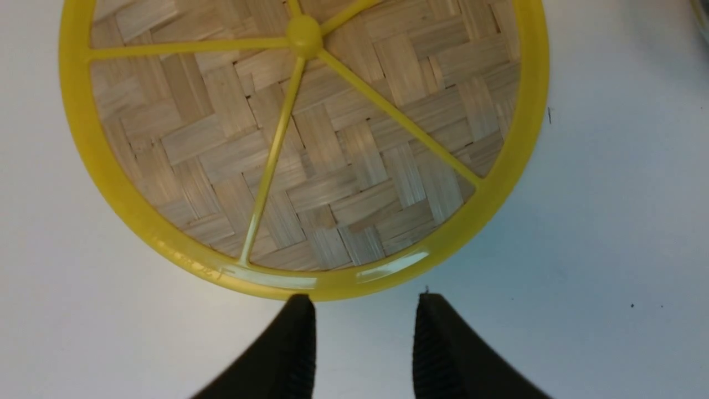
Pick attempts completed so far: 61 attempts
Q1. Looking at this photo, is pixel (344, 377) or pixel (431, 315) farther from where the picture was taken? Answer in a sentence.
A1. Pixel (344, 377), it's more distant.

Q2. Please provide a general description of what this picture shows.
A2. The picture shows a round woven object with a yellow rim and yellow spokes lying on a pale surface, with two dark gripper fingers at the bottom edge.

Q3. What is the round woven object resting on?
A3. The round woven object is resting on a pale, plain surface.

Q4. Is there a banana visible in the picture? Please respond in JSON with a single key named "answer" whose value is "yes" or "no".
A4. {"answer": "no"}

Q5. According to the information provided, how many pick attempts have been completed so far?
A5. A total of 61 pick attempts have been completed so far.

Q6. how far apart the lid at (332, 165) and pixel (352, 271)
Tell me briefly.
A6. Roughly 4.8 cm in a straight line.

